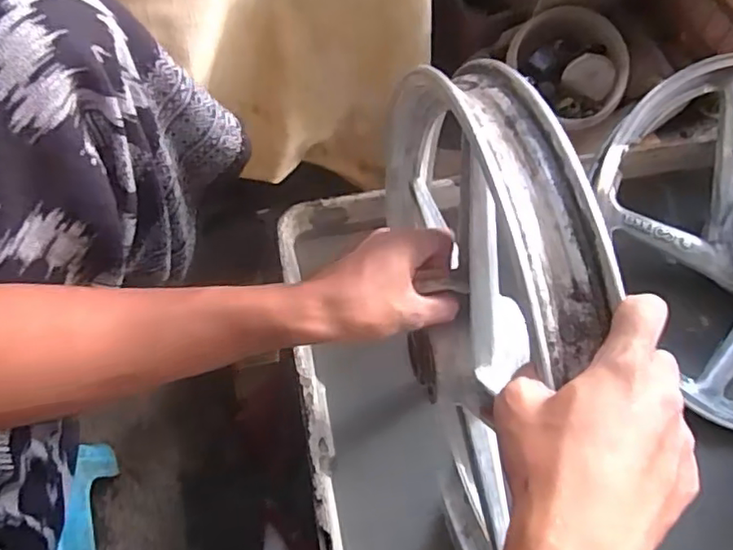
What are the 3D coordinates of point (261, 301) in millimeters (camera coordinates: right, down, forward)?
(-66, 18, 397)

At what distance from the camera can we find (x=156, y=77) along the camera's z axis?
45.3 cm

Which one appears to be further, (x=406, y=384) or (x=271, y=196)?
(x=271, y=196)

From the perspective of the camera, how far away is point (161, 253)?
0.56 m

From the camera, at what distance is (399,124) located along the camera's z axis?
57.1 cm

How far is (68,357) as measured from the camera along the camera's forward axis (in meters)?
0.36

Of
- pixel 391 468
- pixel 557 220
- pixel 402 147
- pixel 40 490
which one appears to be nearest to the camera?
pixel 557 220

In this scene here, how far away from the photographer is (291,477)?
698mm

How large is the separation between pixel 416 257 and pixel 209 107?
0.21 m

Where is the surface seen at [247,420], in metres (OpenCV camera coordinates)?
(-0.139, 0.173, 0.730)

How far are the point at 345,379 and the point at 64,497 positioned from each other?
0.30 m

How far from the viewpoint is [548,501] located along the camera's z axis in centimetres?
22.6

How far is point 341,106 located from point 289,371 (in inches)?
12.65

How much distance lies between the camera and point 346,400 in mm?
703

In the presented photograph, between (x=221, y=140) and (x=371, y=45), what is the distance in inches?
9.02

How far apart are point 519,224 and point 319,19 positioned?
43.1cm

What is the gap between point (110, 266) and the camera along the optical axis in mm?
452

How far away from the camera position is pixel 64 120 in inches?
14.03

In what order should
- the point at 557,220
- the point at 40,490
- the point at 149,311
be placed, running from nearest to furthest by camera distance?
the point at 557,220, the point at 149,311, the point at 40,490

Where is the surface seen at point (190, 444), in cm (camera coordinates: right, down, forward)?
(-20.6, 20.2, 73.6)

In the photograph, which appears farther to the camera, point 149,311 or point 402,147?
point 402,147

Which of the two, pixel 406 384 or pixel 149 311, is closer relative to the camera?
pixel 149 311

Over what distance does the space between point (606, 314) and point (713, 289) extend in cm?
49.4
